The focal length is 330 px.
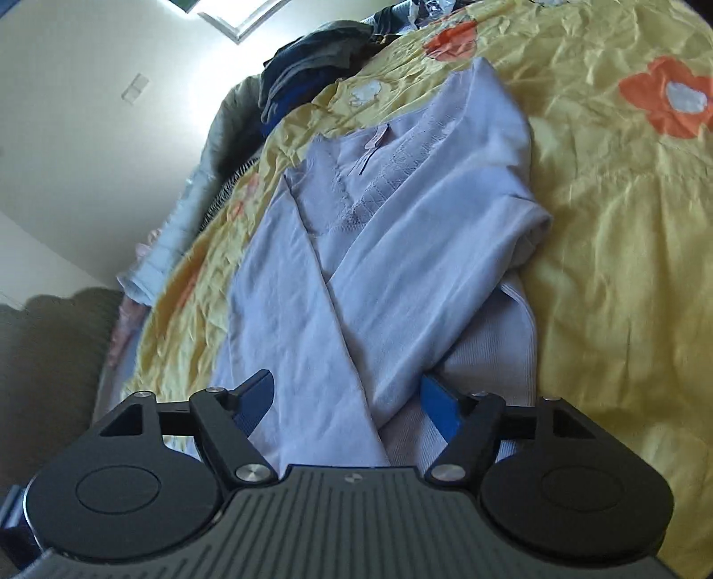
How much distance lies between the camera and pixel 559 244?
0.129 metres

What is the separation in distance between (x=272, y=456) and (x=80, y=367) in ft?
5.435

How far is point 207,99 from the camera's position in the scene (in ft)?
5.025

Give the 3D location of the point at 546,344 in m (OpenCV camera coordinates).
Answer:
(0.078, 0.019, 0.115)

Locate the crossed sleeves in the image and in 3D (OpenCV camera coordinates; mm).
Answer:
[357,312], at (3, 9, 197)

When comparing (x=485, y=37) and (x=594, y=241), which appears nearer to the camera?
(x=594, y=241)

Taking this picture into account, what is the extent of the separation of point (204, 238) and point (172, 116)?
4.866 feet

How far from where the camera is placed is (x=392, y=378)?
0.512 feet

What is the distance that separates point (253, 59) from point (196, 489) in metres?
2.104

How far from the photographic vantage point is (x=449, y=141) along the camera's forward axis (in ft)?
0.683

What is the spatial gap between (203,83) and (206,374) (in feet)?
6.157

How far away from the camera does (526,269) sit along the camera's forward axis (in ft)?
0.447

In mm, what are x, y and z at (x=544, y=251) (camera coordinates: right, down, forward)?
(89, -21, 133)

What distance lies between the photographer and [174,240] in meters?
0.852

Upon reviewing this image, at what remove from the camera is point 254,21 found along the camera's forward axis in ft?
4.459

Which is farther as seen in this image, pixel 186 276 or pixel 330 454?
pixel 186 276

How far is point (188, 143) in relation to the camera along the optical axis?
161.9cm

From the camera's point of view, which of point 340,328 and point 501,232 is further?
point 340,328
